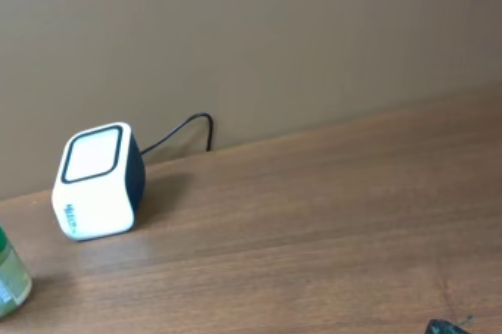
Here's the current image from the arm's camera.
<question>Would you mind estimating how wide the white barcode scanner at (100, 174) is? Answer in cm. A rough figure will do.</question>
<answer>I'd put it at 11 cm.</answer>
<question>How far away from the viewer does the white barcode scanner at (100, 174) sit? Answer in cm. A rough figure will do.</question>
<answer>52 cm or so.</answer>
